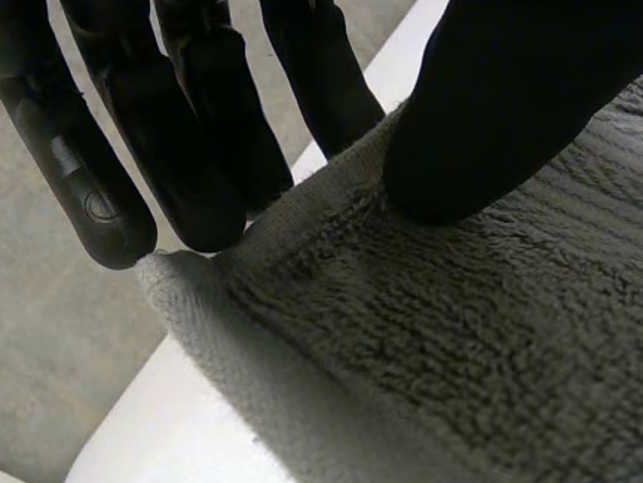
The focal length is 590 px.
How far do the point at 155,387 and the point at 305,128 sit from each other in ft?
0.98

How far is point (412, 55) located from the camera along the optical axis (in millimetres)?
536

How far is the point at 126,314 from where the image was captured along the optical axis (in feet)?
1.88

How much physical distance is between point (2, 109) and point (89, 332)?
224 millimetres

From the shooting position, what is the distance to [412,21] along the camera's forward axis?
599 millimetres

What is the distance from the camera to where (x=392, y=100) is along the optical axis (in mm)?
506

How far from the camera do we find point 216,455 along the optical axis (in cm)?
36.6

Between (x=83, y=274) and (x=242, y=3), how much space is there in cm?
30.4

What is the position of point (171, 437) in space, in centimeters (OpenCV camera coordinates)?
(-11.4, 14.9, 43.0)

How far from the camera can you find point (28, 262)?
0.53 meters

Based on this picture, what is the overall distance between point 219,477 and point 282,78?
394 millimetres

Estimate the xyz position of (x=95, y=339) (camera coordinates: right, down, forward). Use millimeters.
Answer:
(-226, 98, 565)

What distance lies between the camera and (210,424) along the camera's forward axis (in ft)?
1.30

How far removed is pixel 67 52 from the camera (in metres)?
0.51

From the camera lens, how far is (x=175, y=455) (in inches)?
16.02

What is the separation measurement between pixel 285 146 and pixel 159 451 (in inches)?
12.68

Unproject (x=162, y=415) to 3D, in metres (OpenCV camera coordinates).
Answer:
(-0.132, 0.144, 0.471)
